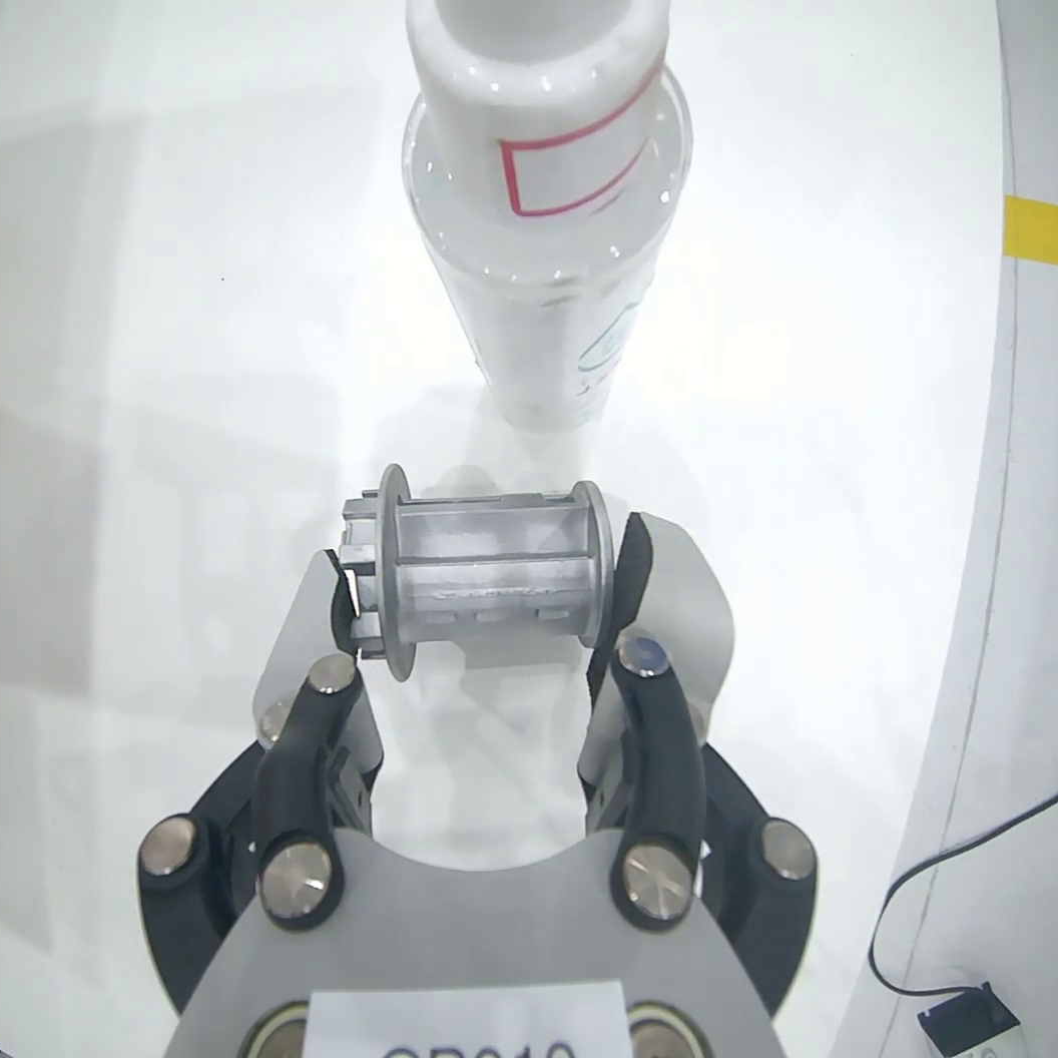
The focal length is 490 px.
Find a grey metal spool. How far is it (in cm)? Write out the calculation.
Location: (493, 574)
Endpoints: (351, 580), (612, 534)
Span in pixels = sqrt((612 - 351)^2 + (580 - 534)^2) = 265 px
True span: about 5.9 cm
Depth = focal length * true span / span in pixels = 490 * 5.9 / 265 = 10.9 cm
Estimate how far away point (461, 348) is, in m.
0.163
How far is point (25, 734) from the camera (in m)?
0.190
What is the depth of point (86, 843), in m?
0.188
